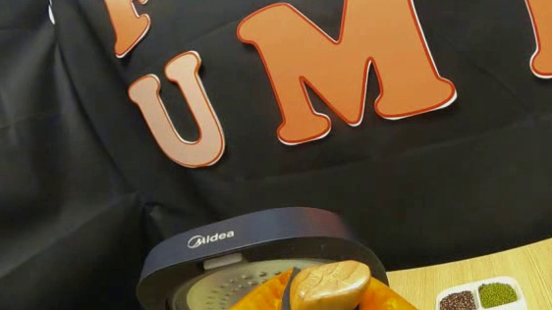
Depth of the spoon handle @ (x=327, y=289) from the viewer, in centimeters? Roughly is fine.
The depth is 10cm.
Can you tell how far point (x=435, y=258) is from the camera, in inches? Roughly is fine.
26in or so.
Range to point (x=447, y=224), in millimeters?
Estimated at 605mm.
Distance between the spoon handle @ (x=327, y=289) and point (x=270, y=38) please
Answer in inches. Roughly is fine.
approx 23in
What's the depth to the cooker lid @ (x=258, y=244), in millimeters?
I'd say 204mm.
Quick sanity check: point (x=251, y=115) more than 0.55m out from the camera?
Yes.
